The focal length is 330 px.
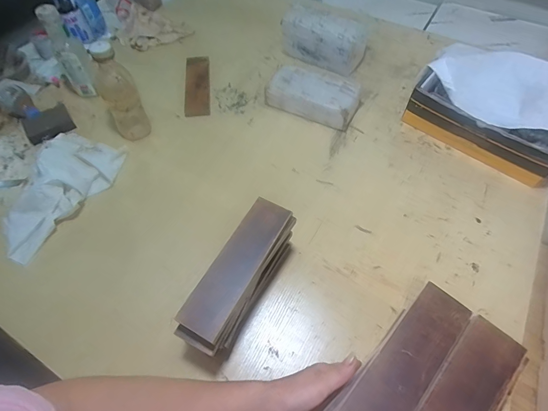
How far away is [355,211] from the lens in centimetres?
64.3

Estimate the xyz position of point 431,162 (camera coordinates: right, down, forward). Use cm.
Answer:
(34.5, -9.4, 71.2)

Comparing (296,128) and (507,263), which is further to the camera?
(296,128)

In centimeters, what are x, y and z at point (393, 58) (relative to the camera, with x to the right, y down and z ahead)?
(32.7, -40.4, 89.4)

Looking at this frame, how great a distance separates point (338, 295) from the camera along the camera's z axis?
0.555 meters

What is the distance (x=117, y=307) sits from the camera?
67.0cm

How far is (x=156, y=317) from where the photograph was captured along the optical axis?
2.335 ft

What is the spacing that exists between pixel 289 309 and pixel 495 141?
20.44 inches

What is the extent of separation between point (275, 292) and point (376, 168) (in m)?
0.346

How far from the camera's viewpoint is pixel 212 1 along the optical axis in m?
1.064

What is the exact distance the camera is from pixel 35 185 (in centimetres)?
62.2

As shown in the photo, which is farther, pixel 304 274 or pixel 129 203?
pixel 129 203

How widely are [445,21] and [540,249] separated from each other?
0.758 m

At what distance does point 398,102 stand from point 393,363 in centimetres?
63.1

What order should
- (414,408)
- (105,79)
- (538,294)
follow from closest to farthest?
(414,408), (538,294), (105,79)

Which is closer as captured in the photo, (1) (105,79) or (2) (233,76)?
(1) (105,79)

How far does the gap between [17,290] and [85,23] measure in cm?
68.7

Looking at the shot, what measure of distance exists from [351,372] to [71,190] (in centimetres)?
58.7

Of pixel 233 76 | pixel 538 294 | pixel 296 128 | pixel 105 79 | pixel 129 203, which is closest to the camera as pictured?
pixel 538 294

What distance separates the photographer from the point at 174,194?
732 millimetres

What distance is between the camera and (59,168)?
24.24 inches

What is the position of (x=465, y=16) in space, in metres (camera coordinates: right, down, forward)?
(0.587, -0.581, 1.002)

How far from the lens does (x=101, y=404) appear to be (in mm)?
314
